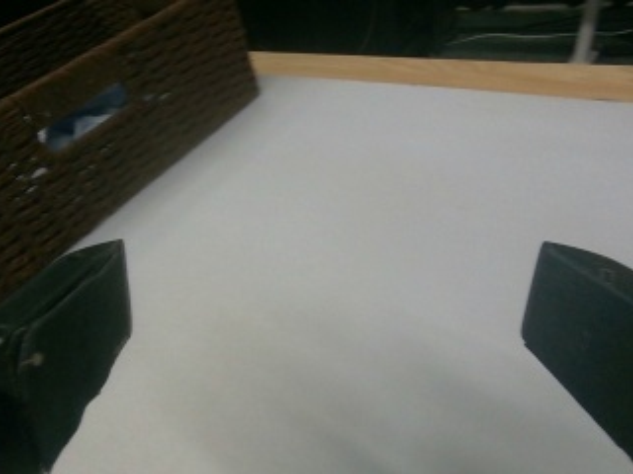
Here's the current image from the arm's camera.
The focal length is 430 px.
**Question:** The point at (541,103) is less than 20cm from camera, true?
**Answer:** nope

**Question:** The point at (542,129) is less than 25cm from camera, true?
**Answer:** nope

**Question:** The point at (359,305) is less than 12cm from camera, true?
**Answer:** nope

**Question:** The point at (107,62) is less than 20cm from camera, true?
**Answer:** nope

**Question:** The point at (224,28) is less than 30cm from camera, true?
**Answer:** nope

